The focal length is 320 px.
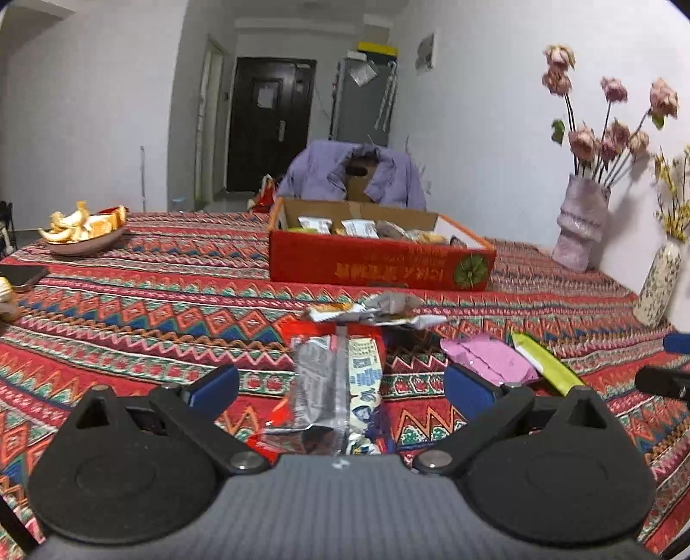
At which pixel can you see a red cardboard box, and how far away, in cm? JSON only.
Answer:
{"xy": [380, 263], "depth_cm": 42.0}

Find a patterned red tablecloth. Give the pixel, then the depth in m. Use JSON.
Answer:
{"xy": [151, 310], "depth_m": 0.315}

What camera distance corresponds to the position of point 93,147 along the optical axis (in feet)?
6.739

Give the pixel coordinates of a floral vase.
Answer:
(658, 280)

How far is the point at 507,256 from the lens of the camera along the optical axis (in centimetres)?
66.7

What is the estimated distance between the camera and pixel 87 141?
2012 millimetres

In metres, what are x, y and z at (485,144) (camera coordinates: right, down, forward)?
(0.670, -0.669, 1.302)

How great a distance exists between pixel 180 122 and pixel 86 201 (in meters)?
1.178

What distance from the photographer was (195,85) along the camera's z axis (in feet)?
8.200

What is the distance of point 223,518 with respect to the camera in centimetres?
4.1

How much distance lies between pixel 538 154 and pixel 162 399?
1269mm

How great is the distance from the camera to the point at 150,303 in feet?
1.073

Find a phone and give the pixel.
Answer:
(22, 276)

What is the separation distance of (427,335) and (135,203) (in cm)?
295.1

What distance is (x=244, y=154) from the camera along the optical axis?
4.311 metres

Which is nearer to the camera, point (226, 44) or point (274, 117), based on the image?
point (226, 44)

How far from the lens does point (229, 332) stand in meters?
0.305

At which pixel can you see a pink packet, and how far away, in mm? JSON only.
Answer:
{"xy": [487, 360], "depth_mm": 274}

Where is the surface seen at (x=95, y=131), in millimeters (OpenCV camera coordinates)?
(-2211, -1396, 1995)

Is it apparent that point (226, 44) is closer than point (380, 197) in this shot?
No

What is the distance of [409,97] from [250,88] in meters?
2.795

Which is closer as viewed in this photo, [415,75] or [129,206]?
[415,75]
